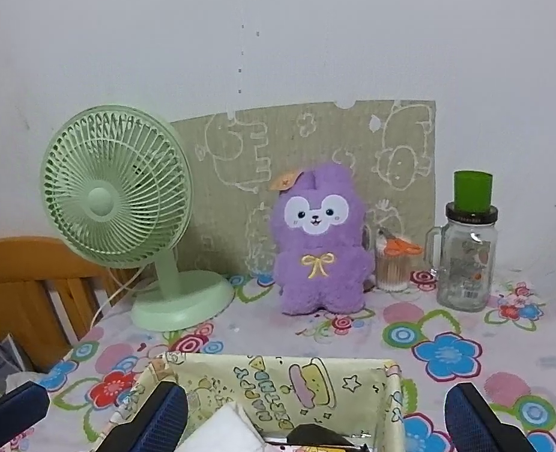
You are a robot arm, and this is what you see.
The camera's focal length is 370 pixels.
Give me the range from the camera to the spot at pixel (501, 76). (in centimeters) 48.0 centimeters
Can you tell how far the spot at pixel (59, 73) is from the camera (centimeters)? 61.6 centimeters
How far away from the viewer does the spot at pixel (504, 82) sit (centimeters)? 48.2 centimeters
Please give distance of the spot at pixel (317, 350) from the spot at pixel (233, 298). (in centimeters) 19.8 centimeters
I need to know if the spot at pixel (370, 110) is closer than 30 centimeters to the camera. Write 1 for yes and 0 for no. 0
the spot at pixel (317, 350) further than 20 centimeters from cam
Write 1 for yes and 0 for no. 1
